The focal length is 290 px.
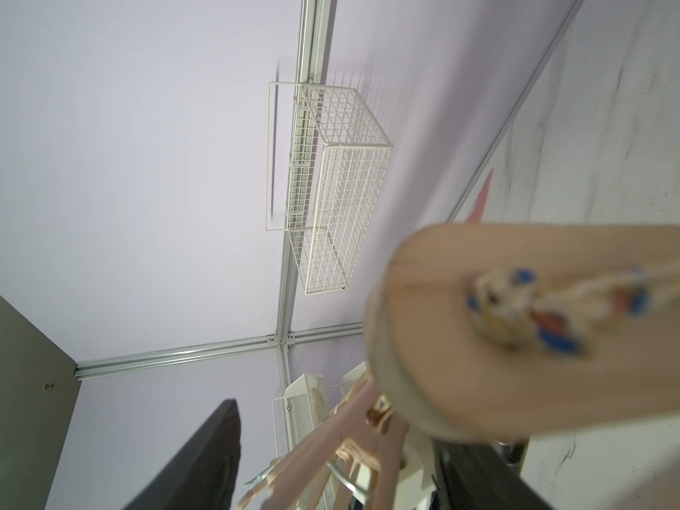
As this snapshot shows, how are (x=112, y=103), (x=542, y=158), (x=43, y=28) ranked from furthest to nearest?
(x=542, y=158) > (x=112, y=103) > (x=43, y=28)

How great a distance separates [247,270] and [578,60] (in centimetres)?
68.2

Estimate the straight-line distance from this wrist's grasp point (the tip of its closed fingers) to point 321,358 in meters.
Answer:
0.893

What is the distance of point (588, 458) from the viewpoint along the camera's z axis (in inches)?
17.70

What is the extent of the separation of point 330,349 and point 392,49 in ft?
2.672

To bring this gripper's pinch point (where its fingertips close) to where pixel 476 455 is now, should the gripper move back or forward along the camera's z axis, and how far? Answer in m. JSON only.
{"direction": "back", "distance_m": 0.027}

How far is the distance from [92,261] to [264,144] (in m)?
0.398

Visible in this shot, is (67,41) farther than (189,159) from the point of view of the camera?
No

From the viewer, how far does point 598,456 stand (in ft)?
1.434

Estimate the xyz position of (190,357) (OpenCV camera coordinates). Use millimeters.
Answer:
(-450, 286, 848)

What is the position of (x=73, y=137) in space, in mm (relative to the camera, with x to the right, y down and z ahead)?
(-356, -146, 366)

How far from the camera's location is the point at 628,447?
402 mm

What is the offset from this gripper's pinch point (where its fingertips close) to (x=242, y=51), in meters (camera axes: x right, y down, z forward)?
(-0.121, -0.289, 0.256)

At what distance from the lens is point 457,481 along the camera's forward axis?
0.254 ft

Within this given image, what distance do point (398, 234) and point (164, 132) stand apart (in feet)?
1.706

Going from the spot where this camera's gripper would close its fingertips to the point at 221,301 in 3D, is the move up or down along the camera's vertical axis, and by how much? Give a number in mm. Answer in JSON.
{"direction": "down", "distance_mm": 62}

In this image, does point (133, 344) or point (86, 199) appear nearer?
point (86, 199)

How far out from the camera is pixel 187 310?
0.714m

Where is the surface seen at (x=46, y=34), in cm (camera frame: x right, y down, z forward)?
(-31.6, -22.1, 29.1)

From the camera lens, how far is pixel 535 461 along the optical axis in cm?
53.5

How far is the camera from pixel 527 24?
0.437 meters

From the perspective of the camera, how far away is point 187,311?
0.718 metres

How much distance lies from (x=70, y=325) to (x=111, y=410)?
25.1 centimetres

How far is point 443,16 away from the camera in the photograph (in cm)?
39.4

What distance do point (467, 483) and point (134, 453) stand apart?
3.022ft

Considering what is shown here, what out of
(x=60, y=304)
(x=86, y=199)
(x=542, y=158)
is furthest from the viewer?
(x=60, y=304)

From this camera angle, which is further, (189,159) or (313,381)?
(313,381)
